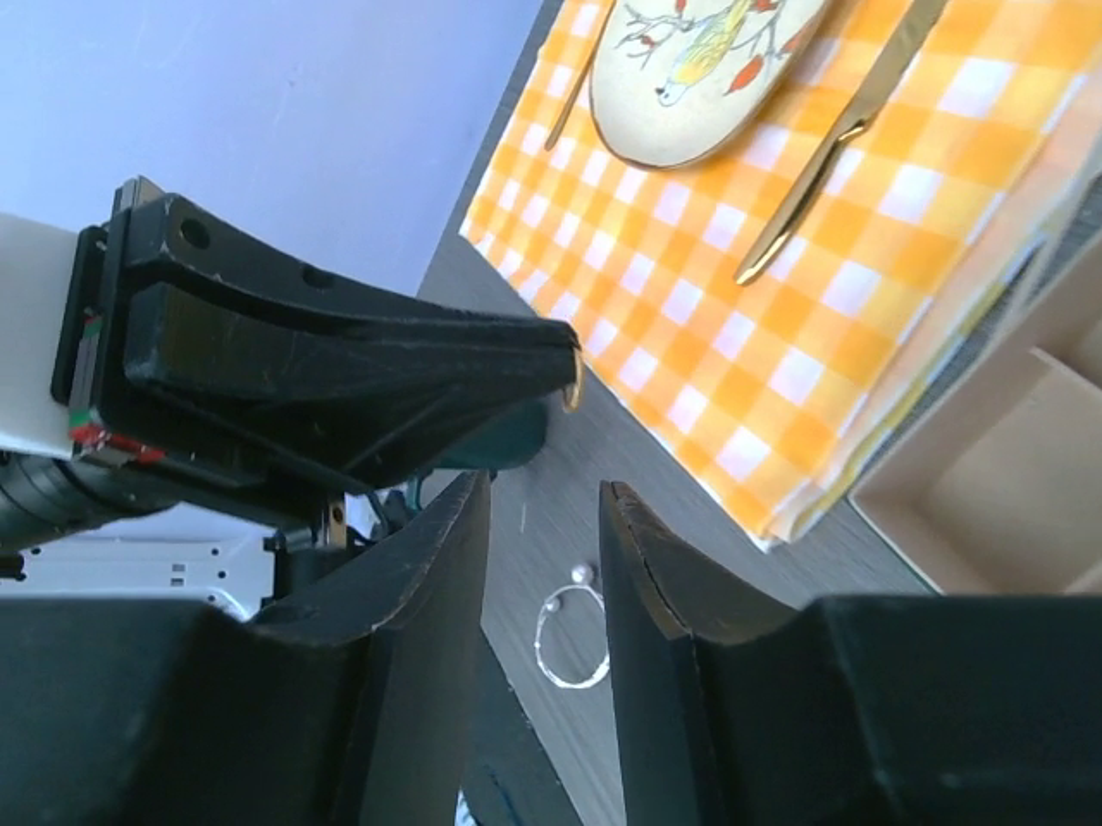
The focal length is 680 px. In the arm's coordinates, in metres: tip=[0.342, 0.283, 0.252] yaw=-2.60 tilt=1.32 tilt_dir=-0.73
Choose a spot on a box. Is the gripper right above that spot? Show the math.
Box: at (985, 498)
Where the gripper would land: (885, 548)
Offset right in the image ≈ 0.021 m
Offset up in the image ≈ 0.023 m
Image right, in the arm's axes = (cos(yaw), sin(yaw)) = (cos(-2.60), sin(-2.60)) = (-0.857, -0.516)
Image up, in the arm's axes = (-sin(yaw), cos(yaw)) = (0.516, -0.857)
Move = offset right × image right + offset up × image up = 0.021 × (-0.857, -0.516) + 0.023 × (0.516, -0.857) = (-0.006, -0.031) m
Target = tip + move = (0.342, 0.283) + (-0.006, -0.031) = (0.336, 0.252) m
Length of the move = √((-0.006)² + (-0.031)²) = 0.032 m
Lined up (within 0.02 m)? 0.032 ≥ 0.02, so no
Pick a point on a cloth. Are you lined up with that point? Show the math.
Cloth: at (751, 379)
Where the gripper would land: (885, 548)
Offset right in the image ≈ -0.084 m
Offset up in the image ≈ 0.104 m
Image right, in the arm's axes = (cos(yaw), sin(yaw)) = (cos(-2.60), sin(-2.60)) = (-0.857, -0.516)
Image up, in the arm's axes = (-sin(yaw), cos(yaw)) = (0.516, -0.857)
Move = offset right × image right + offset up × image up = -0.084 × (-0.857, -0.516) + 0.104 × (0.516, -0.857) = (0.126, -0.046) m
Target = tip + move = (0.342, 0.283) + (0.126, -0.046) = (0.468, 0.237) m
Length of the move = √(0.126² + (-0.046)²) = 0.134 m
Lined up (within 0.02 m)? 0.134 ≥ 0.02, so no
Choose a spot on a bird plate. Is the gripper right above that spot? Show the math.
Bird plate: at (686, 69)
Where the gripper would land: (885, 548)
Offset right in the image ≈ -0.102 m
Offset up in the image ≈ 0.329 m
Image right, in the arm's axes = (cos(yaw), sin(yaw)) = (cos(-2.60), sin(-2.60)) = (-0.857, -0.516)
Image up, in the arm's axes = (-sin(yaw), cos(yaw)) = (0.516, -0.857)
Move = offset right × image right + offset up × image up = -0.102 × (-0.857, -0.516) + 0.329 × (0.516, -0.857) = (0.257, -0.229) m
Target = tip + move = (0.342, 0.283) + (0.257, -0.229) = (0.599, 0.054) m
Length of the move = √(0.257² + (-0.229)²) = 0.344 m
Lined up (within 0.02 m)? 0.344 ≥ 0.02, so no
